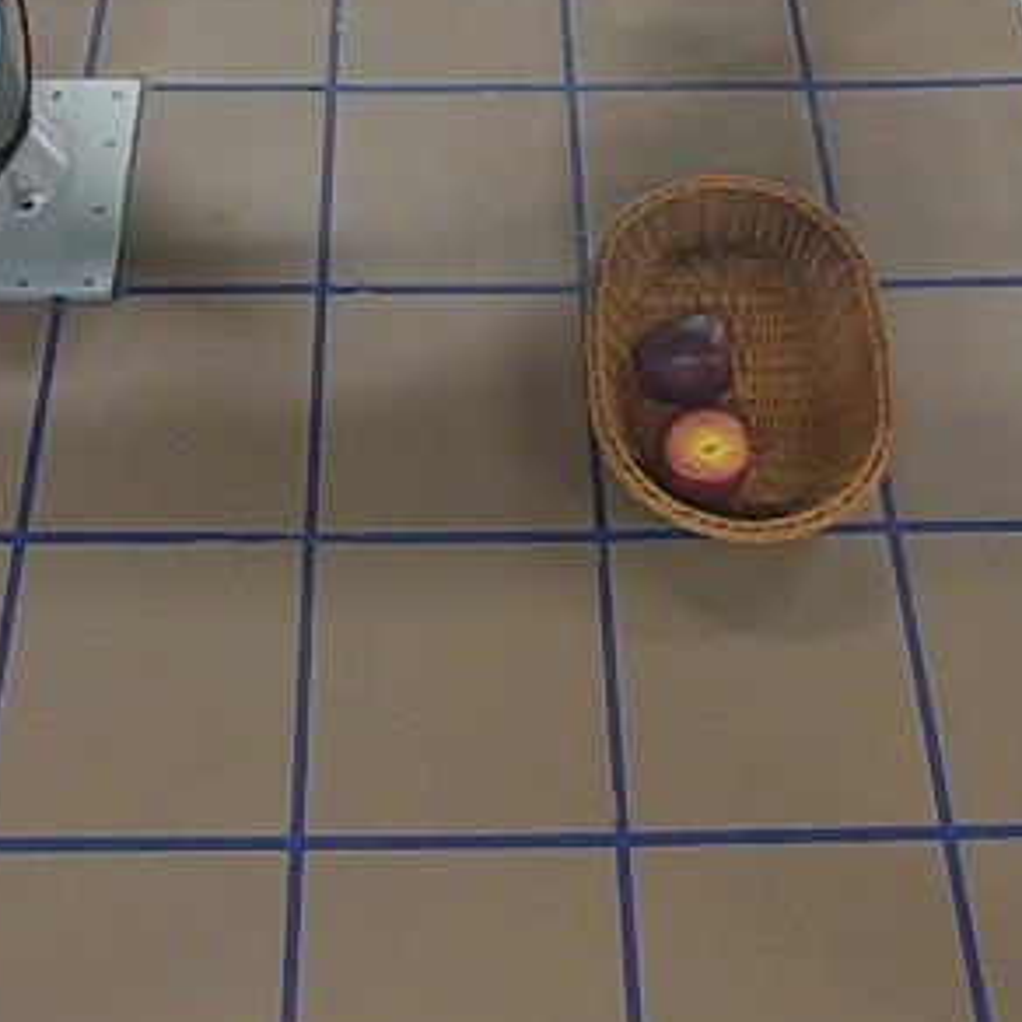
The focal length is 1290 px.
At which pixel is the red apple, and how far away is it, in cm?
(708, 453), 100.9 cm
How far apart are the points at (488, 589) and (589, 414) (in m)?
0.174
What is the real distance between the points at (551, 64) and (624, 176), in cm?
15.6
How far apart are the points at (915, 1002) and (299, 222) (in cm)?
80.4
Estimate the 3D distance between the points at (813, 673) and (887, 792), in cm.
9.9
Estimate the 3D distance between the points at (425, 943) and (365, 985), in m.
0.049
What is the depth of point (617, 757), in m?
0.971
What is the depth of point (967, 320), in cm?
115.8
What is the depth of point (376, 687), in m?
1.001
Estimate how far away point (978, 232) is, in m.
1.204
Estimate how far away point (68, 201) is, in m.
1.202
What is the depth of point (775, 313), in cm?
114.1
